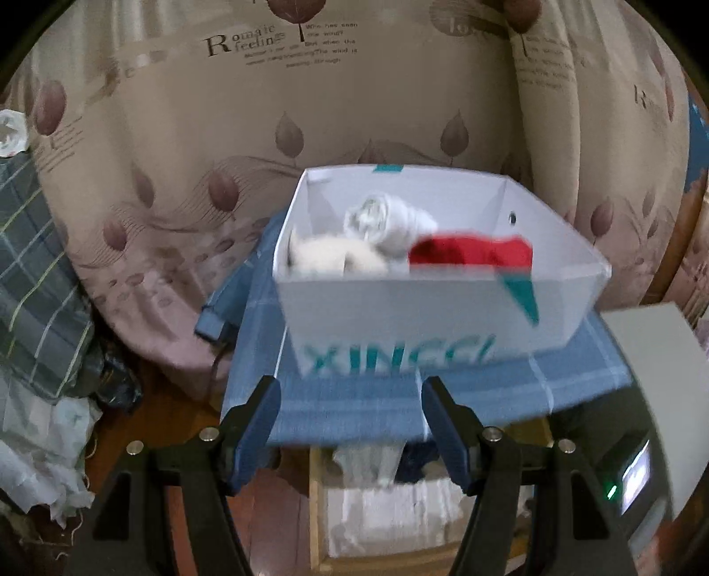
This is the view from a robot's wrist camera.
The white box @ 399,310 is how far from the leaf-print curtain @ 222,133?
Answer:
448 mm
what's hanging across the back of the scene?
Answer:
A curtain with leaf prints
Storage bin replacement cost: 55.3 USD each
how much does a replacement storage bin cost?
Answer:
A replacement storage bin costs 55.3 USD.
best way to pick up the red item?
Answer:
Pinch it gently from above
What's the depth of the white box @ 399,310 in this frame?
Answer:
183 mm
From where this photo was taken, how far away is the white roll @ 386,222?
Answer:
205 mm
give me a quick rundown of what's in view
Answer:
A white open box holding a few soft items sits on a blue checked cloth in front of a leaf-print curtain, with black gripper fingers in the foreground.
